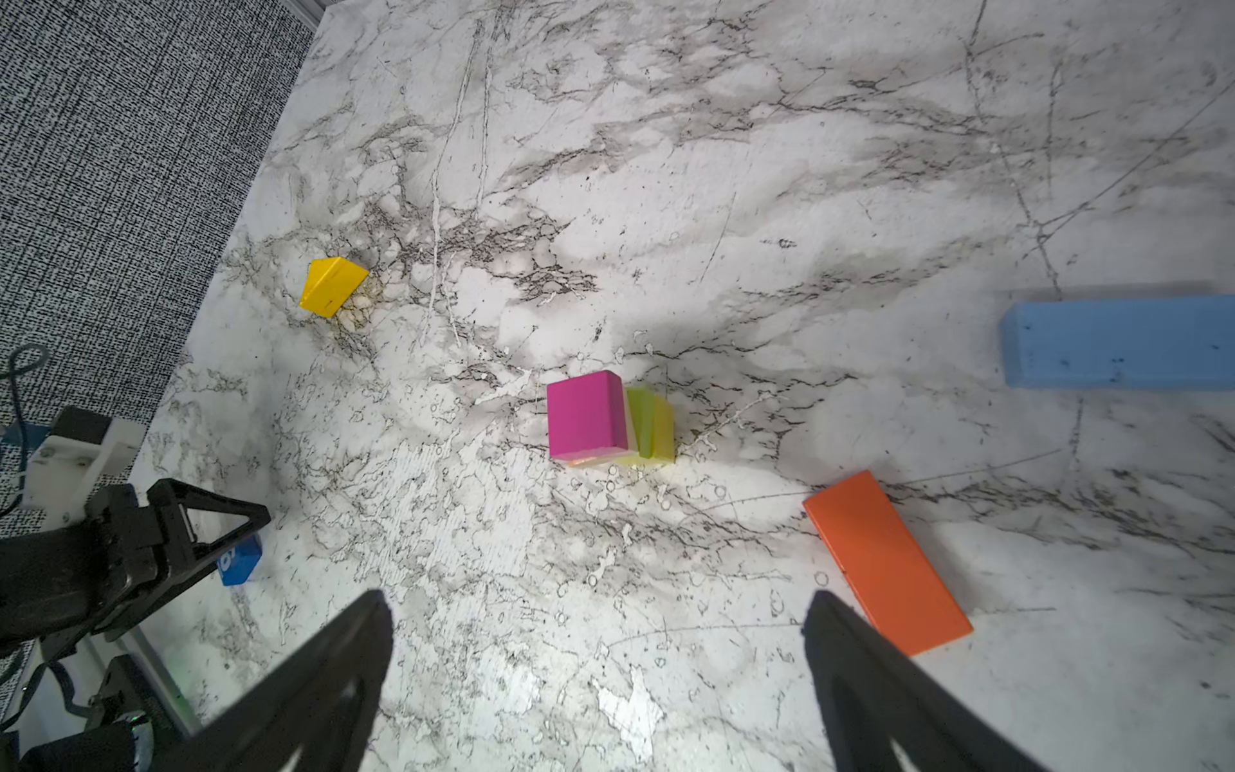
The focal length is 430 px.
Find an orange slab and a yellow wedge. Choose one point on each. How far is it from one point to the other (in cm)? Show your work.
Orange slab: at (885, 561), depth ≈ 16.8 cm
Yellow wedge: at (330, 287), depth ≈ 37.9 cm
Gap in the image plane ≈ 37.5 cm
Depth gap = 37.9 − 16.8 = 21.1 cm
Distance = √(gap in the image plane² + depth gap²) = √(37.5² + 21.1²) = 43.0 cm
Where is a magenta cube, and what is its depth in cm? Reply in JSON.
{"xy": [584, 413], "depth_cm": 17.3}
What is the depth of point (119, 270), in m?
0.520
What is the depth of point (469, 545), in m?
0.273
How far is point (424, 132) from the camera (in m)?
0.408
